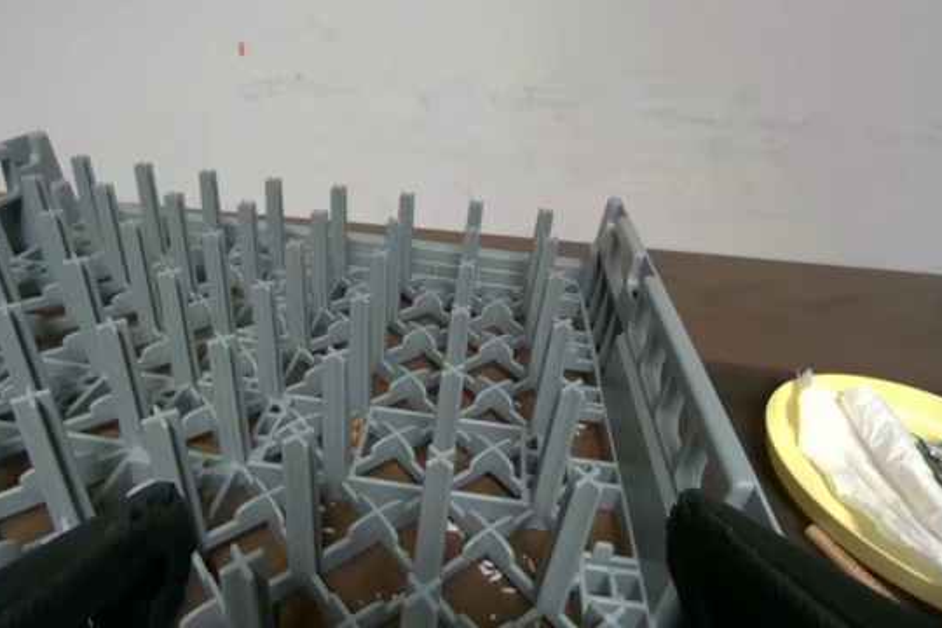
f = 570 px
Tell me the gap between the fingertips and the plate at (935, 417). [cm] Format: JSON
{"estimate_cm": 43.5}
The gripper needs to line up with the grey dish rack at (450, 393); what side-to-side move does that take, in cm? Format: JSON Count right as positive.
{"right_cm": 1.0}
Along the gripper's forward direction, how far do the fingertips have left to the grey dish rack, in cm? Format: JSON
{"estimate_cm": 14.2}
